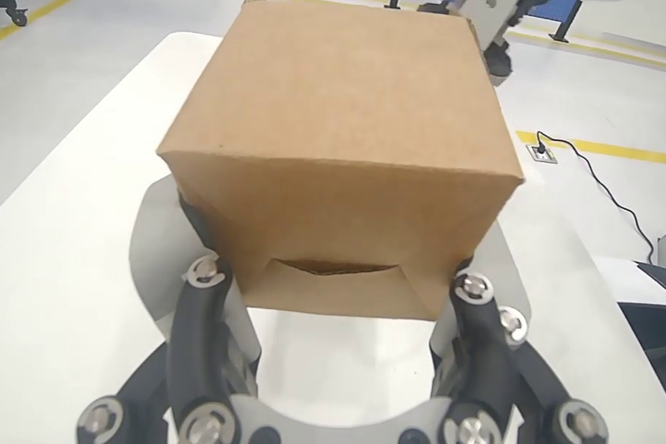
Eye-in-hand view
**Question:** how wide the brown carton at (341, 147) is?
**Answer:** 3.1 in

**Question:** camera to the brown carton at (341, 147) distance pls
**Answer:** 3.0 in

